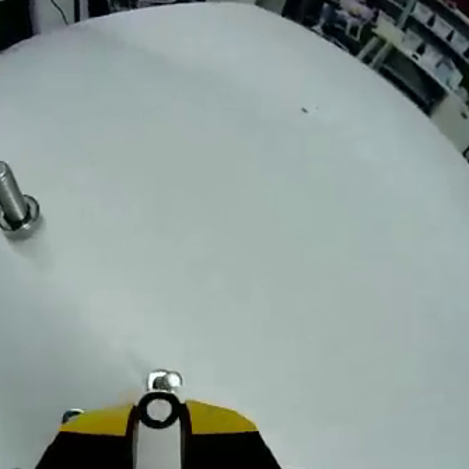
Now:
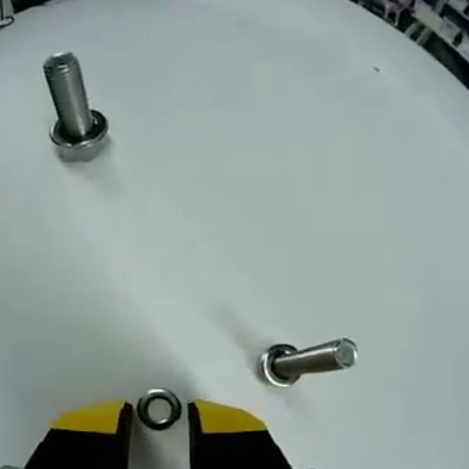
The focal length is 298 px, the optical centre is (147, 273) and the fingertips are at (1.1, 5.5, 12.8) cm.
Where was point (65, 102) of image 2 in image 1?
[4, 199]
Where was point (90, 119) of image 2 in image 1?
[25, 207]
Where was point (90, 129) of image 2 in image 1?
[26, 214]
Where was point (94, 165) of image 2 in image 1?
[31, 242]
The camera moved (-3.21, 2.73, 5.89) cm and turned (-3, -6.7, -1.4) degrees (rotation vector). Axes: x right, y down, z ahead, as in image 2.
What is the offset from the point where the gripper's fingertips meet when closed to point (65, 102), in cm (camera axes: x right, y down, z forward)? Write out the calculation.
Match in image 1: (4, 199)
Lens distortion: too large to triangulate
Depth by eye ≈ 13.7 cm
Right of the camera ≈ -4.4 cm
Down from the camera ≈ -9.2 cm
Offset = (right, down, depth) - fingertips = (-4.4, -9.2, 13.7) - (1.1, 5.5, 12.8) = (-5.5, -14.7, 0.9) cm
Is that point where the fingertips would close? no
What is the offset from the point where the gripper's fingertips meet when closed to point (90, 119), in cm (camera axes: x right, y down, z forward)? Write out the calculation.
Match in image 1: (25, 207)
Lens distortion: too large to triangulate
Depth by eye ≈ 15.6 cm
Right of the camera ≈ -3.3 cm
Down from the camera ≈ -9.0 cm
Offset = (right, down, depth) - fingertips = (-3.3, -9.0, 15.6) - (1.1, 5.5, 12.8) = (-4.4, -14.5, 2.8) cm
Is that point where the fingertips would close? no
